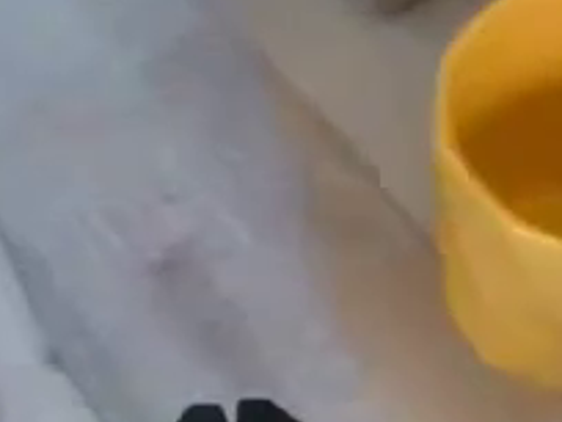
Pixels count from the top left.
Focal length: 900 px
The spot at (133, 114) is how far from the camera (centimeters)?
approx. 35.7cm
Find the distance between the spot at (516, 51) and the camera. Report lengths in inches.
approx. 10.0in
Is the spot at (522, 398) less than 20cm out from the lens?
no
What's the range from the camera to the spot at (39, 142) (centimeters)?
approx. 35.4cm
